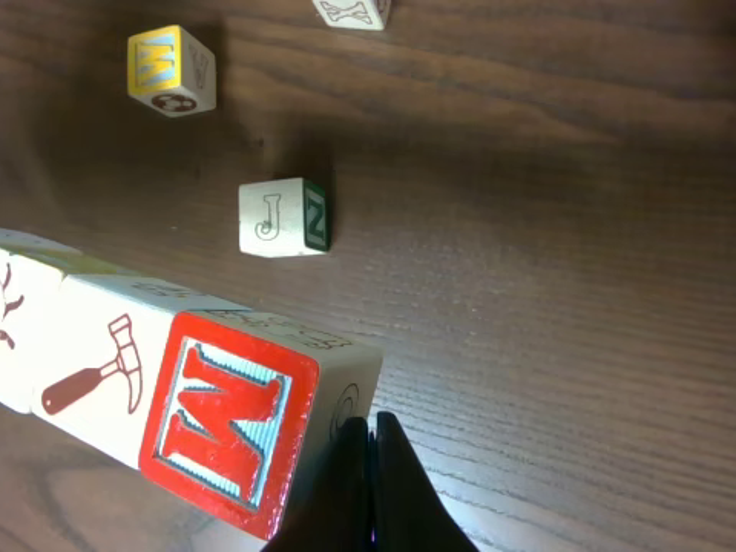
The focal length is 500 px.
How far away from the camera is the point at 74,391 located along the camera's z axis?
0.090 metres

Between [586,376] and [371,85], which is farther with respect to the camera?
[371,85]

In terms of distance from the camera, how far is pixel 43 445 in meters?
0.272

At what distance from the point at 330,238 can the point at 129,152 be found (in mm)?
125

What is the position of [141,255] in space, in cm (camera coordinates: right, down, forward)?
(-11.9, -1.1, 25.8)

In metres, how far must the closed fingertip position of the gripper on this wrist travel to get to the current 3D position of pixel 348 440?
0.015

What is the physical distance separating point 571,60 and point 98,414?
21.3 centimetres

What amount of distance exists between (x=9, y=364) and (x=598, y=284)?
196mm

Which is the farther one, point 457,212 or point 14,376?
point 457,212

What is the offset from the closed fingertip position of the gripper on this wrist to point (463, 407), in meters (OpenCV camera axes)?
(0.043, 0.022, 0.119)

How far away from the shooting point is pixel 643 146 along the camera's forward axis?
20.0 centimetres

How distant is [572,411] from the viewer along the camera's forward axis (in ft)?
0.664

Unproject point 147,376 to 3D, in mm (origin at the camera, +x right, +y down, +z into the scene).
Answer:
(-38, 17, 85)

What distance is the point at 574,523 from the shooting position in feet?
0.659

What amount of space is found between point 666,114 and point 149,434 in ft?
0.700

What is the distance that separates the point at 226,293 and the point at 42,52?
0.614ft

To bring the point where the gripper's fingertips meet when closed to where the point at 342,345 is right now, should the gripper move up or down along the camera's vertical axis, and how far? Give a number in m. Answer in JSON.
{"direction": "up", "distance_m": 0.021}

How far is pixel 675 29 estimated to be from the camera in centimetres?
19.8

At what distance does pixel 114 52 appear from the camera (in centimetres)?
26.9

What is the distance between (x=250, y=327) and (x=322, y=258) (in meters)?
0.147

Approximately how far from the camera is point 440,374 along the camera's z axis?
21.7 centimetres

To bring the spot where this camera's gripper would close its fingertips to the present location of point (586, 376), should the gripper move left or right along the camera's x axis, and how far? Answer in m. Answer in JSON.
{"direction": "right", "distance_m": 0.090}

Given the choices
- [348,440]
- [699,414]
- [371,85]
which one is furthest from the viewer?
[371,85]

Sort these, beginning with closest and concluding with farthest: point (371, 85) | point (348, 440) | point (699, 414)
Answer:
point (348, 440), point (699, 414), point (371, 85)

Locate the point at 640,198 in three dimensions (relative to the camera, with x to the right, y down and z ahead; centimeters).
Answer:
(10.8, -3.1, 19.9)

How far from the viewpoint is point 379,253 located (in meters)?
0.226
